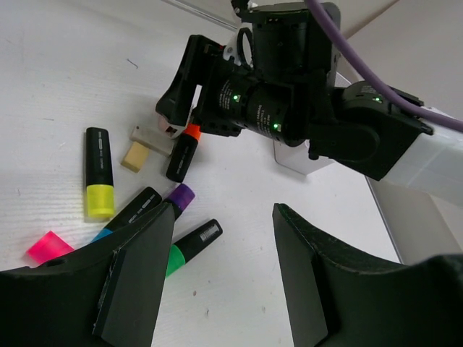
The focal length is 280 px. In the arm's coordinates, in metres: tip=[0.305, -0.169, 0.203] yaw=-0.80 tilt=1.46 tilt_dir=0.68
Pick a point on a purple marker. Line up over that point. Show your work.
Purple marker: pixel (181, 198)
Where the gripper would land: (112, 274)
Gap right in the picture ~ 0.059 m
Gap up in the picture ~ 0.096 m
Picture right, in the arm's axes = (cos(yaw), sin(yaw)) = (cos(-0.80), sin(-0.80)) = (0.697, -0.717)
Picture up, in the arm's axes = (-sin(yaw), cos(yaw)) = (0.717, 0.697)
Move = gap right * picture right + gap up * picture up = 0.059 * (0.697, -0.717) + 0.096 * (0.717, 0.697) = (0.110, 0.025) m
Target = tip + move = (0.305, -0.169) + (0.110, 0.025) = (0.415, -0.144) m
Distance to move = sqrt(0.110**2 + 0.025**2) = 0.113 m
Lined up before the move (within 0.02 m)? 0.113 >= 0.02, so no
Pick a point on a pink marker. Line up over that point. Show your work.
Pink marker: pixel (51, 247)
Where the gripper would land: (112, 274)
Gap right in the picture ~ -0.061 m
Gap up in the picture ~ 0.012 m
Picture right, in the arm's axes = (cos(yaw), sin(yaw)) = (cos(-0.80), sin(-0.80)) = (0.697, -0.717)
Picture up, in the arm's axes = (-sin(yaw), cos(yaw)) = (0.717, 0.697)
Move = gap right * picture right + gap up * picture up = -0.061 * (0.697, -0.717) + 0.012 * (0.717, 0.697) = (-0.034, 0.052) m
Target = tip + move = (0.305, -0.169) + (-0.034, 0.052) = (0.271, -0.117) m
Distance to move = sqrt((-0.034)**2 + 0.052**2) = 0.062 m
Lined up before the move (within 0.02 m)? 0.062 >= 0.02, so no
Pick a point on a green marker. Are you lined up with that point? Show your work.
Green marker: pixel (192, 245)
Where the gripper would land: (112, 274)
Gap right in the picture ~ 0.081 m
Gap up in the picture ~ 0.041 m
Picture right, in the arm's axes = (cos(yaw), sin(yaw)) = (cos(-0.80), sin(-0.80)) = (0.697, -0.717)
Picture up, in the arm's axes = (-sin(yaw), cos(yaw)) = (0.717, 0.697)
Move = gap right * picture right + gap up * picture up = 0.081 * (0.697, -0.717) + 0.041 * (0.717, 0.697) = (0.086, -0.029) m
Target = tip + move = (0.305, -0.169) + (0.086, -0.029) = (0.391, -0.198) m
Distance to move = sqrt(0.086**2 + (-0.029)**2) = 0.091 m
Lined up (within 0.02 m)? 0.091 >= 0.02, so no
